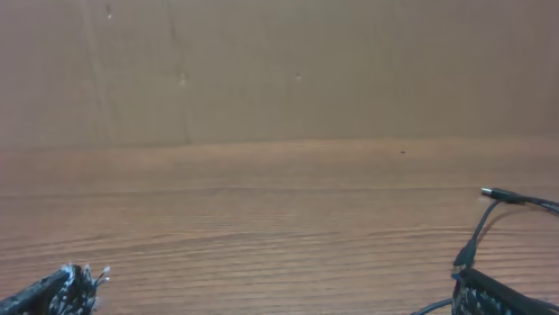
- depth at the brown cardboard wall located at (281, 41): 57.5 cm
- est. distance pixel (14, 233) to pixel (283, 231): 32.4 cm
